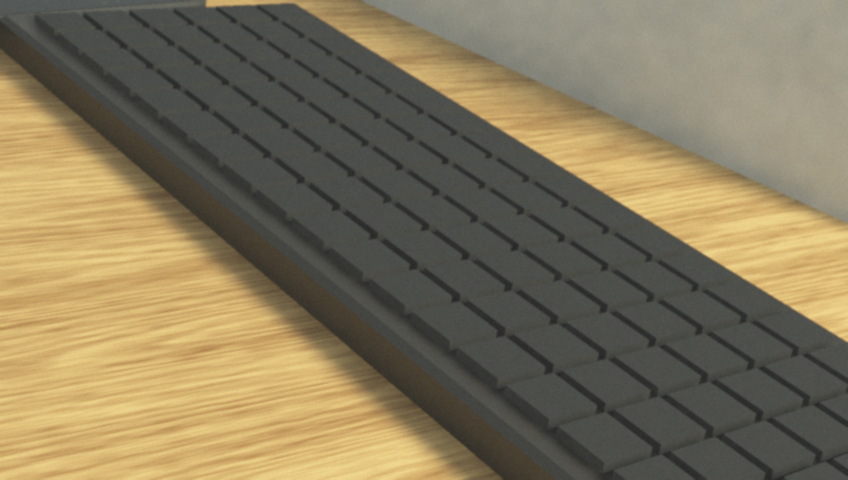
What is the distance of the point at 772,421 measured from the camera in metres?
0.372

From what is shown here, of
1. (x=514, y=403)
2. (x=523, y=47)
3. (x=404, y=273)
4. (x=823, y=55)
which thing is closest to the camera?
(x=514, y=403)

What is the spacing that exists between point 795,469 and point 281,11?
31.5 cm

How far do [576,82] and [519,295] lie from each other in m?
0.223

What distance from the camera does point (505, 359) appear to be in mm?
373

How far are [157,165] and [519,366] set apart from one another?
0.495 feet

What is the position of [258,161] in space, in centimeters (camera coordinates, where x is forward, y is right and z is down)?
(45.6, -5.1, -2.4)

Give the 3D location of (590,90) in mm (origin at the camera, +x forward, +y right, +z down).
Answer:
(612, 68, -61)

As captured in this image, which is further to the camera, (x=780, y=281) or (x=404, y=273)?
(x=780, y=281)

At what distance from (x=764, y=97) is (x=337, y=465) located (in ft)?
0.917

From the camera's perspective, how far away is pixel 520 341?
38.4cm

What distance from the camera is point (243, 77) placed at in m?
0.519

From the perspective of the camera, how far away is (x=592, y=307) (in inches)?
16.06

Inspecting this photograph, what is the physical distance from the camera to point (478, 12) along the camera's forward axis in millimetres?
643

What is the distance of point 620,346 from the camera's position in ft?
1.281

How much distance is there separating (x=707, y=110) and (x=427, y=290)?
218mm

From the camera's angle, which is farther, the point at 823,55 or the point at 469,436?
the point at 823,55

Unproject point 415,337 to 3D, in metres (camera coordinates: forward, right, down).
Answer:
(0.381, -0.002, 0.025)

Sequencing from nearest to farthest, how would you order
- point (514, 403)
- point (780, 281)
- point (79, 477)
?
point (79, 477), point (514, 403), point (780, 281)

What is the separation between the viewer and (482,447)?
357mm

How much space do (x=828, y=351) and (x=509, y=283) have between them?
0.090m

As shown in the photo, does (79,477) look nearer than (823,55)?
Yes

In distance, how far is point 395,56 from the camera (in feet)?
2.046
